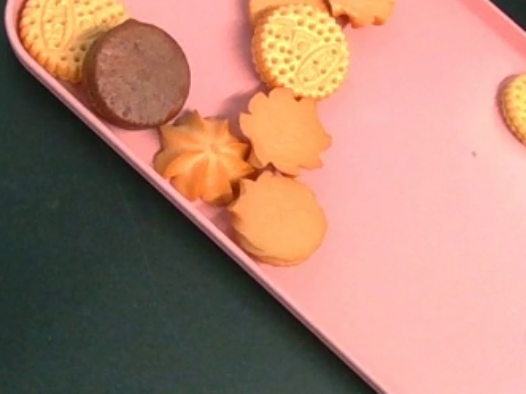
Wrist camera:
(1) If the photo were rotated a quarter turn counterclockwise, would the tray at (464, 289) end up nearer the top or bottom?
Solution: top
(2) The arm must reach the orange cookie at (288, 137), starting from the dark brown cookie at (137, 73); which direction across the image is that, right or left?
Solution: right
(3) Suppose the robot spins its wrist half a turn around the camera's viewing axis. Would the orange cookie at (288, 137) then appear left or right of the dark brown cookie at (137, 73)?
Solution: left
